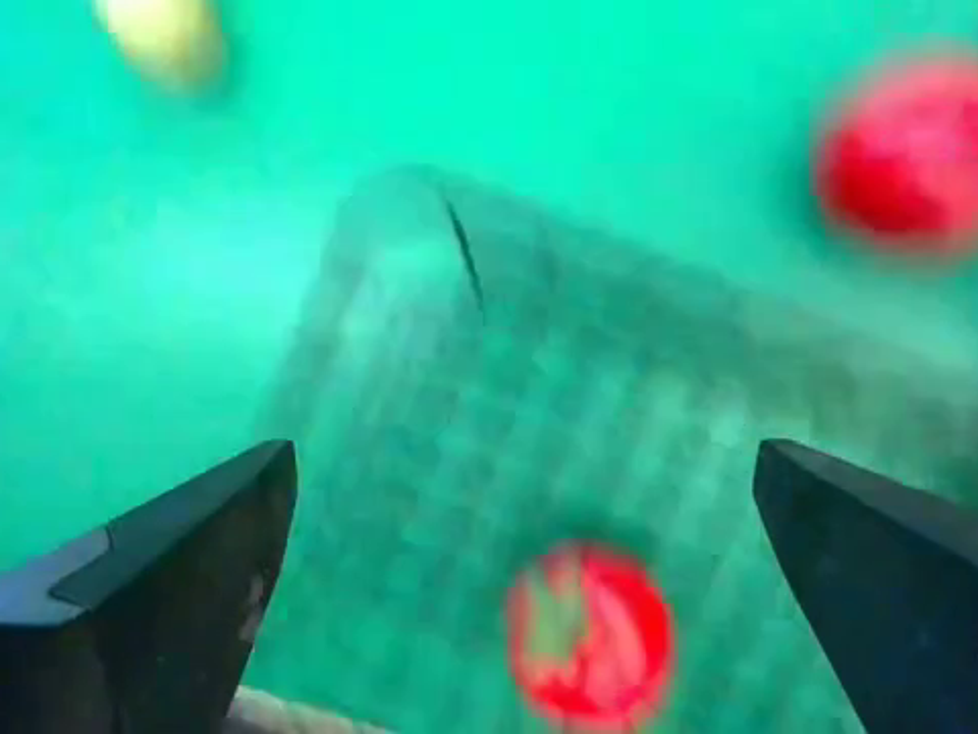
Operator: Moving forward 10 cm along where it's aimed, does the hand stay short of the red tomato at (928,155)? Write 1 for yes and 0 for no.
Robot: 1
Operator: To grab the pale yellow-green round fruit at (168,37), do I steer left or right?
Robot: Left
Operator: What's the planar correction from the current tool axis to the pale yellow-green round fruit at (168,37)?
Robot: Left by 5.7 in and up by 3.5 in
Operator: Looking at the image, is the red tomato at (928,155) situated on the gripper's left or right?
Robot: Right
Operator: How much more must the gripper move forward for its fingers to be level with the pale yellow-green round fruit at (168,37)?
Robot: 8.5 in
